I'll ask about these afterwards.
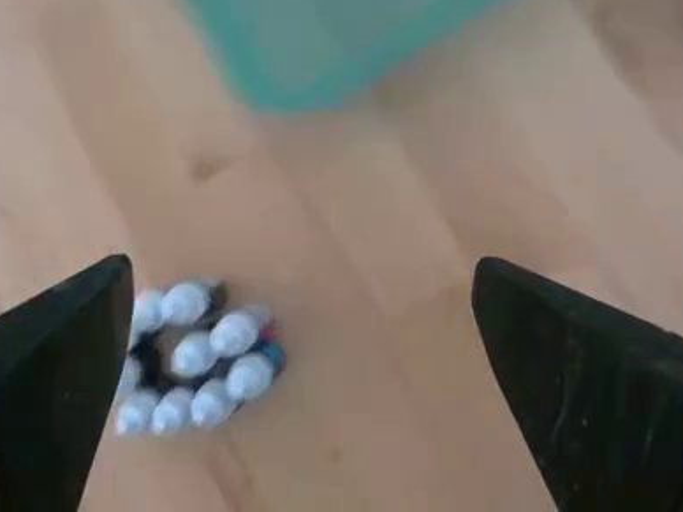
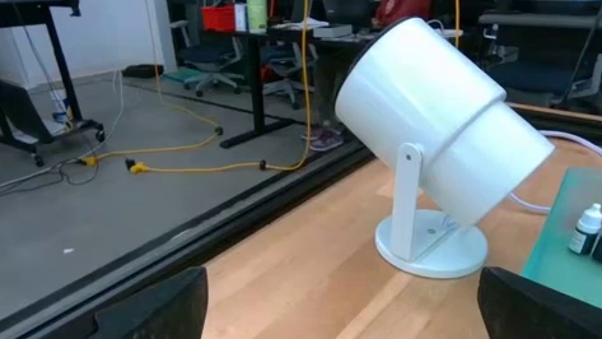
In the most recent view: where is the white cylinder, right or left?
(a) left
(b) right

b

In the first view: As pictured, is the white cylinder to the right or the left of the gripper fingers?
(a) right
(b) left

b

